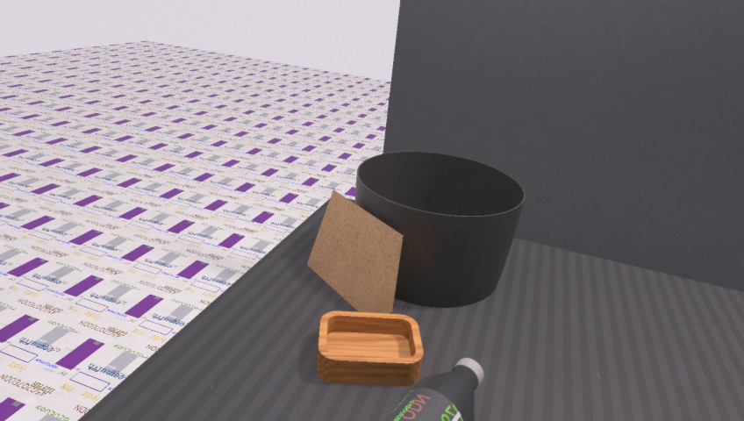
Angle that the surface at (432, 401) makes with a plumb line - 90 degrees
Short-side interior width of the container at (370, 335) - 6.5cm
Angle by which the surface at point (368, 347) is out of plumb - 90 degrees
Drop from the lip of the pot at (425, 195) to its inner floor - 13.7cm
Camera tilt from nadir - 65 degrees
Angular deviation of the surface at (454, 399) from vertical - 65 degrees
